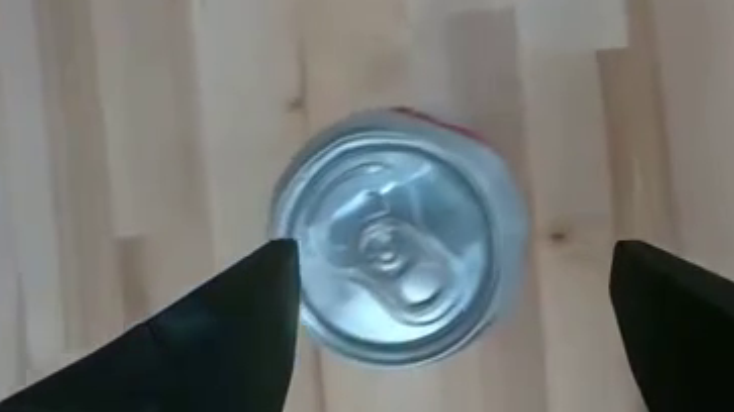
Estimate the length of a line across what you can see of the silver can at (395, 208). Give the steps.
Real span ≈ 5.9 cm
Opposite edges: (363, 114), (445, 355)
Apparent span = √((445 - 363)² + (355 - 114)²) = 255 px
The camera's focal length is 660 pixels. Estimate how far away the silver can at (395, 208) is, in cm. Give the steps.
Depth = focal length · real span / apparent span = 660 · 5.9 / 255 = 15.3 cm
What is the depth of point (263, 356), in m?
0.083
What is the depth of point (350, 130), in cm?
15.3
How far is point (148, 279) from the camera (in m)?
0.283
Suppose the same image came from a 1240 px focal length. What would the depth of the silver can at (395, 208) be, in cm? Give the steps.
Depth = focal length · real span / apparent span = 1240 · 5.9 / 255 = 28.7 cm
